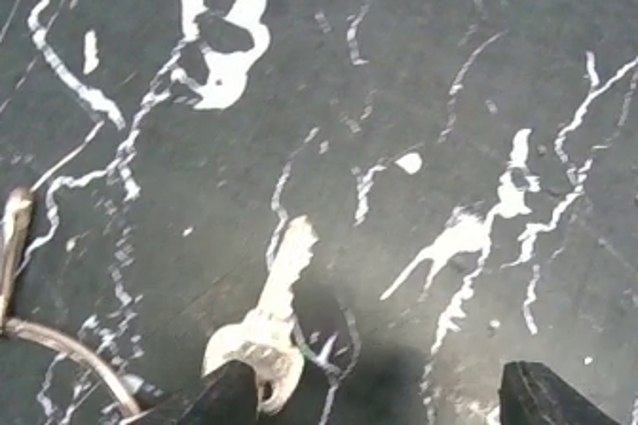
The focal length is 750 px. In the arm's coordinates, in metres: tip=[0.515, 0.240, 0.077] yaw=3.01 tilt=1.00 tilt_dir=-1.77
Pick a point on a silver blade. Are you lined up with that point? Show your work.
Silver blade: pixel (268, 325)
Going straight down, the gripper lands at: (359, 374)
Offset right in the picture ≈ -0.025 m
Offset up in the picture ≈ 0.013 m
Picture right, in the arm's axes = (cos(yaw), sin(yaw)) = (cos(3.01), sin(3.01)) = (-0.991, 0.131)
Picture up, in the arm's axes = (-sin(yaw), cos(yaw)) = (-0.131, -0.991)
Move = offset right · picture right + offset up · picture up = -0.025 · (-0.991, 0.131) + 0.013 · (-0.131, -0.991) = (0.023, -0.016) m
Goal = tip + move = (0.515, 0.240) + (0.023, -0.016) = (0.538, 0.224) m
Distance to move = √(0.023² + (-0.016)²) = 0.028 m
Lined up (within 0.02 m)? 0.028 ≥ 0.02, so no
